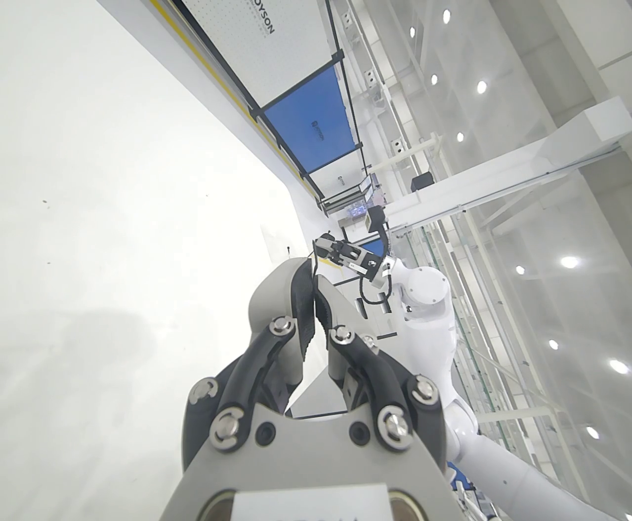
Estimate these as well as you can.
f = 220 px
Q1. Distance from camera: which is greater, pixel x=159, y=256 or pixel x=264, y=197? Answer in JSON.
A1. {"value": "pixel x=264, y=197"}

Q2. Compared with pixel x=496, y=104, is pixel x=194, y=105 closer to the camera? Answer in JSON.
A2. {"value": true}

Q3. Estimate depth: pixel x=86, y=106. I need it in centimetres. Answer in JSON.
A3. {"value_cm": 21.0}

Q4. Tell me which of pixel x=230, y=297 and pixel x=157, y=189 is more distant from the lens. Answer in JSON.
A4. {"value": "pixel x=230, y=297"}

